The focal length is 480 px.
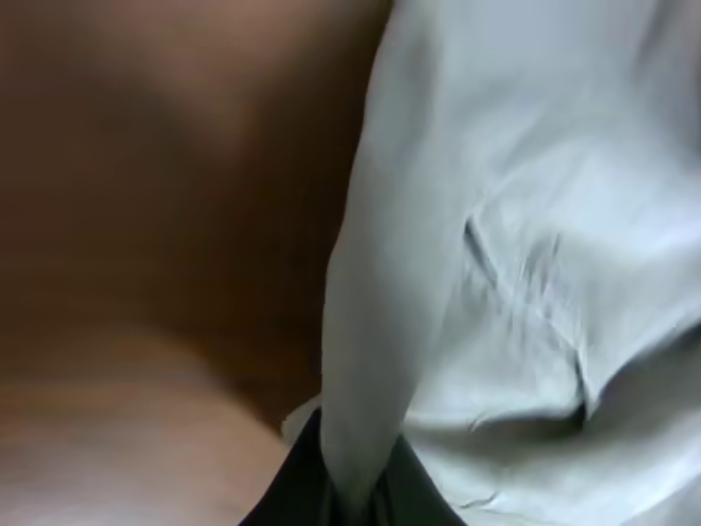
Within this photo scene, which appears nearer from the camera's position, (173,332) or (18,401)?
(18,401)

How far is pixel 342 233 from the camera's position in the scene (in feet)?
0.631

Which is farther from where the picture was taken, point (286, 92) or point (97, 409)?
point (286, 92)

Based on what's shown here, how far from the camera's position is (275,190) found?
7.08 inches

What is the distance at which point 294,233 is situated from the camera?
18.2 cm

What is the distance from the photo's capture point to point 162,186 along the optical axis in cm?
15.7

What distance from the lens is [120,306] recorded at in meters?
0.145

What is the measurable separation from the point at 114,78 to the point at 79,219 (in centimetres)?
4.9

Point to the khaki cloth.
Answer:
[495,263]

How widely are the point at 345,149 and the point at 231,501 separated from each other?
13.9 centimetres

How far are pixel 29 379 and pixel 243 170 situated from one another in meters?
0.093

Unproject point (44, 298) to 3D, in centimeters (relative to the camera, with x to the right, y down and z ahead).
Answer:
(-8.7, 1.0, 13.4)

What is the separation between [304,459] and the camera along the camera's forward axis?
7.0 centimetres

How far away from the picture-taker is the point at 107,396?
14.0cm

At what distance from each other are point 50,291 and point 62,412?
3.4cm

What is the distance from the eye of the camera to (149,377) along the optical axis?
146 mm

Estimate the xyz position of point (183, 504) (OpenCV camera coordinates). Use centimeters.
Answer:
(-5.2, 7.5, 14.7)

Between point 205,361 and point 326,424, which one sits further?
point 205,361
